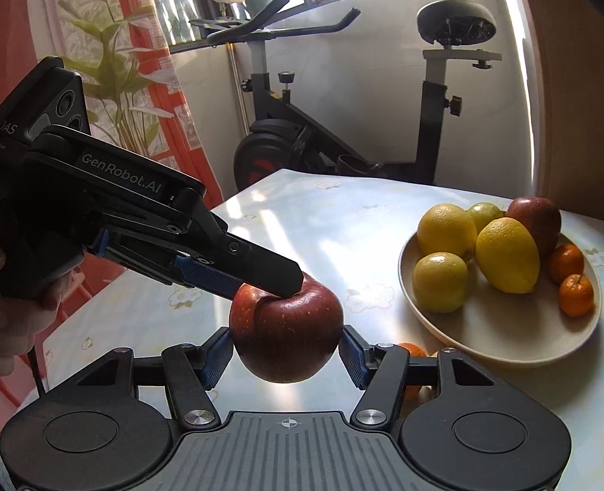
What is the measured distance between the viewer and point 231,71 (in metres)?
1.250

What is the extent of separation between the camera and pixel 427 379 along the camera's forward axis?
82mm

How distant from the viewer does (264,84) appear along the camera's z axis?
90.4cm

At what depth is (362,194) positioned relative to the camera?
0.443 m

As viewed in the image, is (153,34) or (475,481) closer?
(475,481)

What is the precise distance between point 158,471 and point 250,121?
1.485 m

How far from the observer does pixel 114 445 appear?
3.9 centimetres

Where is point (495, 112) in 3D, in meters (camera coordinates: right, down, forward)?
(0.651, -0.455, 0.749)

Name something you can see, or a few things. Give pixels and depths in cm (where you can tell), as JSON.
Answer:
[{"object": "bowl", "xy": [448, 334]}, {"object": "apple", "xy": [286, 334], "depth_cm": 11.1}]

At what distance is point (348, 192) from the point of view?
1.507 feet

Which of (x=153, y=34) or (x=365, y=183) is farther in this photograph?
(x=153, y=34)

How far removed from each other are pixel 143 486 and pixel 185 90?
1360 mm

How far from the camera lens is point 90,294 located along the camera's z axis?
63.0 centimetres

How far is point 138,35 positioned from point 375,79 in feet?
2.695

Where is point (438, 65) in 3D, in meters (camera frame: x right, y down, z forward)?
(0.340, -0.451, 0.567)

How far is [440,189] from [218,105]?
117.7cm

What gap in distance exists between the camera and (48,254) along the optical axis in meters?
0.100

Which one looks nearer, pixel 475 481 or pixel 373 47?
pixel 475 481
